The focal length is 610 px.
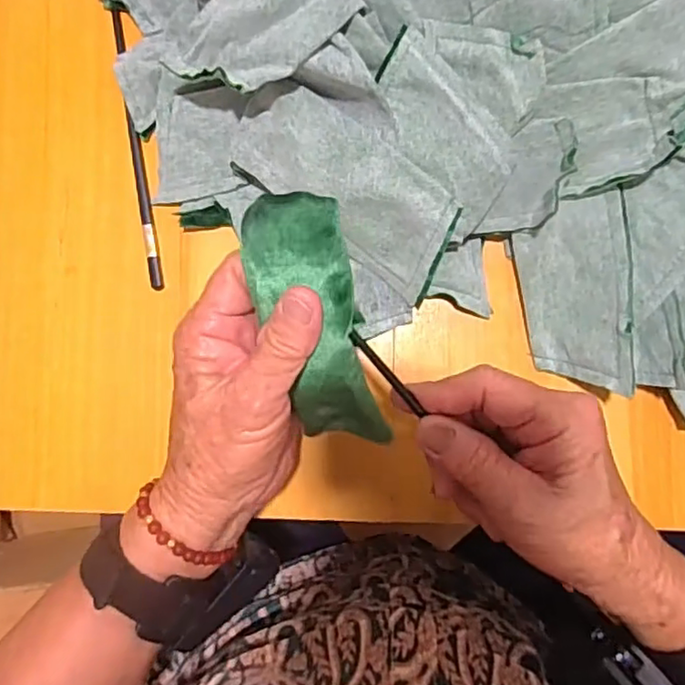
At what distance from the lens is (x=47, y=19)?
387mm

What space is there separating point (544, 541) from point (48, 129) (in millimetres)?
375

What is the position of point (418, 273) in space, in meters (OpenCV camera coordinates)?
(0.043, -0.040, 0.354)

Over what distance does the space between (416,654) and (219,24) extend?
33.9cm

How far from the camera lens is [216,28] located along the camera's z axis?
31.0 centimetres

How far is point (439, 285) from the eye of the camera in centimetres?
36.9

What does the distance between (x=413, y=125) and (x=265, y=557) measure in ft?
0.83

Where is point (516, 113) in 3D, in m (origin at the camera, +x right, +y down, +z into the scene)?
(0.088, -0.117, 0.313)

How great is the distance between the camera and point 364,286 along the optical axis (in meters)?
0.37

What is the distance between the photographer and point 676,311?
0.34 meters

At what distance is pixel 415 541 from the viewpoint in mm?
485

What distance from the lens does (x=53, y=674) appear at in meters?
0.28

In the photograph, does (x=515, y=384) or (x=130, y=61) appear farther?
(x=130, y=61)

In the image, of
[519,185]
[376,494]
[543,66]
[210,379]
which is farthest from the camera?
[376,494]

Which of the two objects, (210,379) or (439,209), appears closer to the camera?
(210,379)

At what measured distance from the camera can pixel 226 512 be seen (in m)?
0.29

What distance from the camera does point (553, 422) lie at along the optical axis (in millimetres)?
279

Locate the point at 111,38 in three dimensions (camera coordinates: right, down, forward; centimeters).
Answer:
(-15.0, -19.8, 38.6)

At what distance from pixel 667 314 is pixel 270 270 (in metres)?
0.22

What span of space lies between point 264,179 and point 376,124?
0.230 ft

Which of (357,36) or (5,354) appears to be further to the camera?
(5,354)

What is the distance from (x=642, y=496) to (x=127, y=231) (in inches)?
13.90

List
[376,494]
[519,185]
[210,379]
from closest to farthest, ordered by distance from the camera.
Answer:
[210,379] → [519,185] → [376,494]
